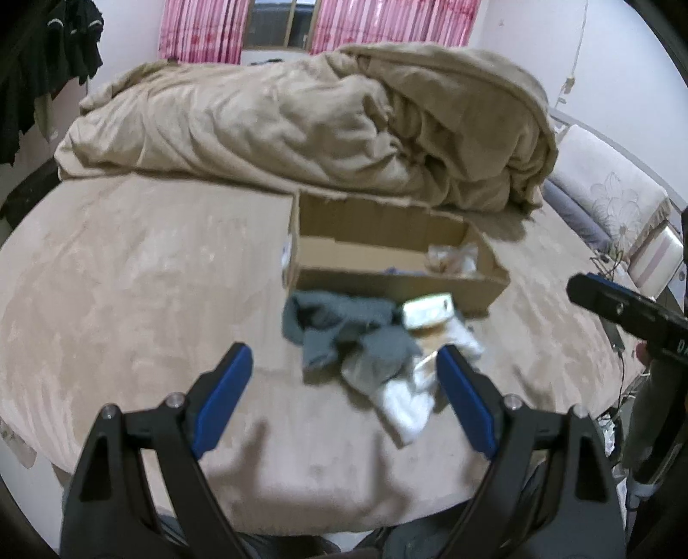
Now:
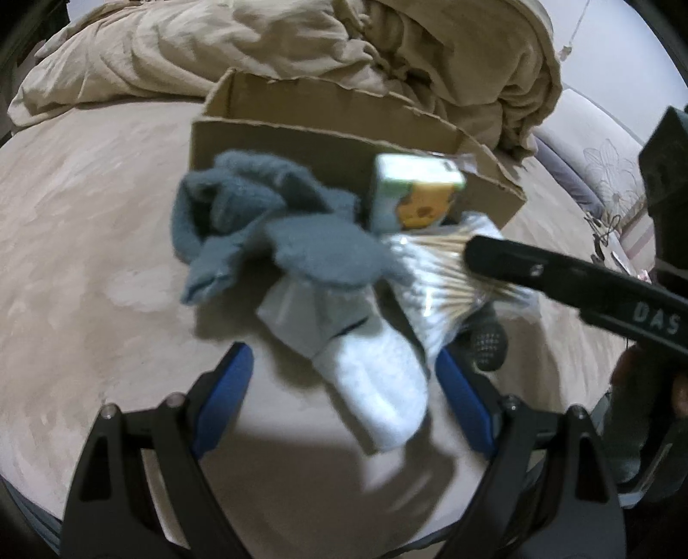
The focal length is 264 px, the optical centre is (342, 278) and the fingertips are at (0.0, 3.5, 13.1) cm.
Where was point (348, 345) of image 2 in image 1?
[389, 387]
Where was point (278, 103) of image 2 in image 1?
[332, 217]
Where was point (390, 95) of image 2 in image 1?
[413, 205]
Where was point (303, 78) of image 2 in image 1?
[350, 197]
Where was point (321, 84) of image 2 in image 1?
[362, 202]
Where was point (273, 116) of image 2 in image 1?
[329, 226]
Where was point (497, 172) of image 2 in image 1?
[491, 260]
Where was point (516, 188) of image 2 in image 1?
[503, 274]
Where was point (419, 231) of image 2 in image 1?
[424, 338]
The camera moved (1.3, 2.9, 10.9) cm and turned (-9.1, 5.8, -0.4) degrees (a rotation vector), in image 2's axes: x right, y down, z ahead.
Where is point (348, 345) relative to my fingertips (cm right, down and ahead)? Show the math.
Same point in image 1: (389, 387)
Lens distortion: too large to triangulate
Depth ≈ 10.1 cm
Right of the camera = (x - centre x) × depth / focal length = (348 - 342) × 10.1 / 264 = 0.2 cm
Down from the camera = (y - centre y) × depth / focal length = (345 - 278) × 10.1 / 264 = 2.6 cm
From the fingertips = (right, down, depth) - fingertips = (0.2, 2.6, 10.1) - (0.0, 3.5, 13.1) = (0.2, -0.9, -3.0) cm
If I closed now, would that point be between the fingertips? maybe
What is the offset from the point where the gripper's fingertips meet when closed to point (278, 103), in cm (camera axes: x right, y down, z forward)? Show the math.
Same point in image 1: (332, 217)
Lens distortion: too large to triangulate
Depth ≈ 19.0 cm
Right of the camera ≈ -5.6 cm
Down from the camera ≈ -15.4 cm
From the fingertips = (right, down, depth) - fingertips = (-5.6, -15.4, 19.0) - (0.0, 3.5, 13.1) = (-5.6, -18.9, 5.9) cm
If I closed now, would that point be between the fingertips? no
